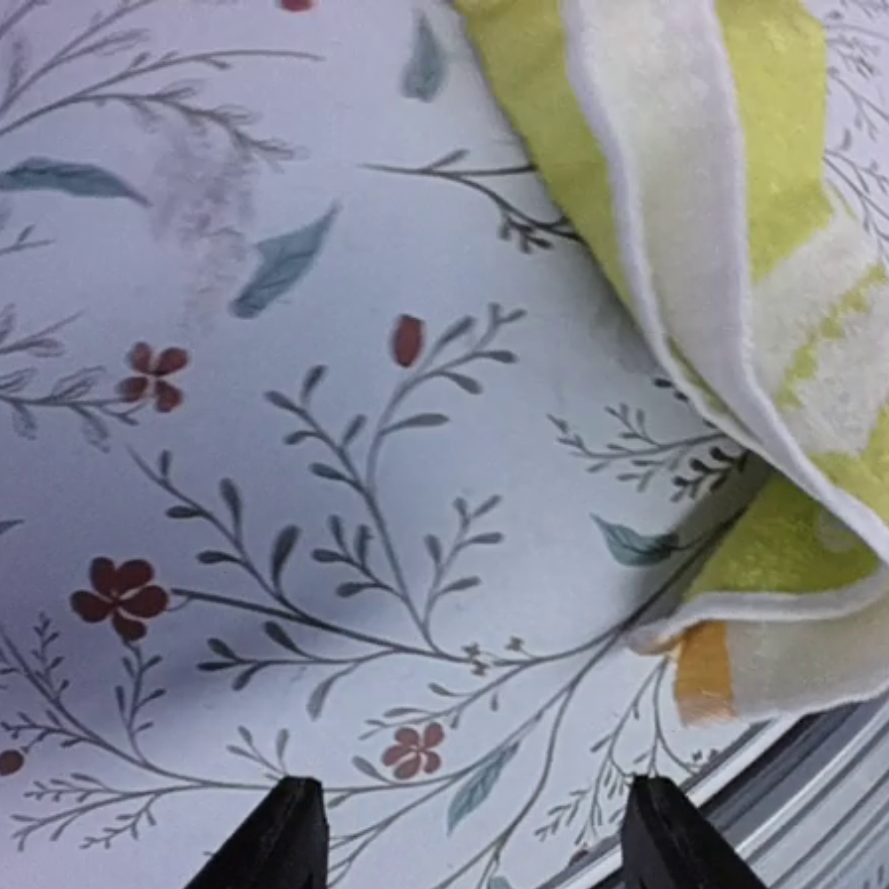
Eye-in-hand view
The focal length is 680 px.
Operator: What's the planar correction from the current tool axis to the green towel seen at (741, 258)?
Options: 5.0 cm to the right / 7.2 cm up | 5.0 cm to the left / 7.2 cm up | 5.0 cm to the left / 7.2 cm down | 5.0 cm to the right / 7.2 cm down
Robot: 5.0 cm to the right / 7.2 cm up
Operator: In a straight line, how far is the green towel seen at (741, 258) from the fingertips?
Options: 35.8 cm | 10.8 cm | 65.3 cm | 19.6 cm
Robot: 10.8 cm
